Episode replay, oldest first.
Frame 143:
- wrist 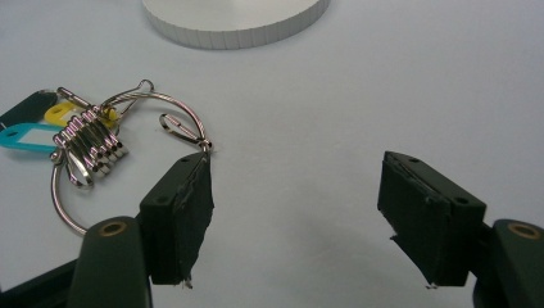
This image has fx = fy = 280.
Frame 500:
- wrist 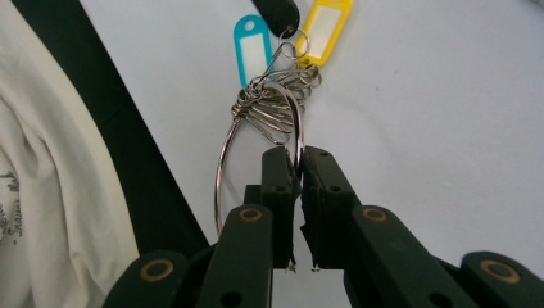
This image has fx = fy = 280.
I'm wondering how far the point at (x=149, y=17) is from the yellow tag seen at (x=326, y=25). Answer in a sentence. A straight line from the yellow tag seen at (x=326, y=25) to the point at (x=149, y=17) would be 11.6 cm long.
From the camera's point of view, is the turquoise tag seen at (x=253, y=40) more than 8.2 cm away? Yes
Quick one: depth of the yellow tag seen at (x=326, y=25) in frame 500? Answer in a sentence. The image puts the yellow tag seen at (x=326, y=25) in frame 500 at a depth of 15.8 cm.
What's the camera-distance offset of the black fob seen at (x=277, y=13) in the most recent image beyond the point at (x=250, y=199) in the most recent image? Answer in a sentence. Relative to the camera, the black fob seen at (x=277, y=13) in the most recent image is deeper than the point at (x=250, y=199) in the most recent image by 6.8 cm.
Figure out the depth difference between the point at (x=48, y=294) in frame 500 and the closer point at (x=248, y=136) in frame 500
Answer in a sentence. Along the depth axis, the point at (x=48, y=294) in frame 500 lies beyond the point at (x=248, y=136) in frame 500 by 10.0 cm.
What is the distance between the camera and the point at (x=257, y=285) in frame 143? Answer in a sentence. In camera coordinates, the point at (x=257, y=285) in frame 143 has a depth of 12.5 cm.
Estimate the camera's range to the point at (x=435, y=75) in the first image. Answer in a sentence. The image puts the point at (x=435, y=75) in the first image at a depth of 18.7 cm.
